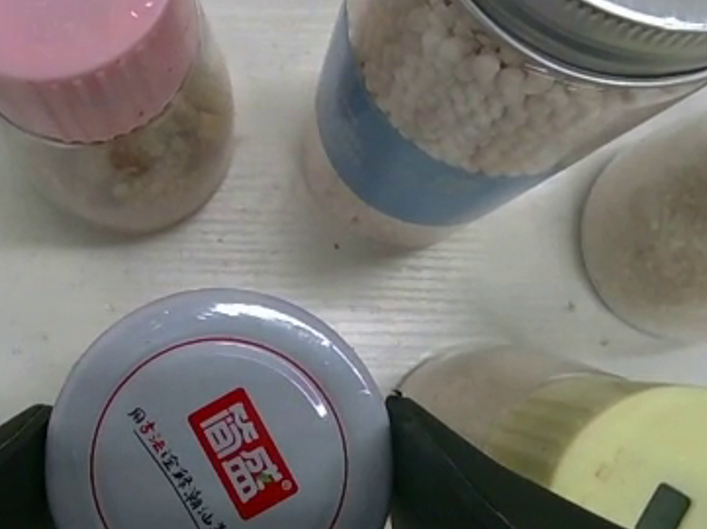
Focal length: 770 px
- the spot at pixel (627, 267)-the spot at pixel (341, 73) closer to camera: the spot at pixel (341, 73)
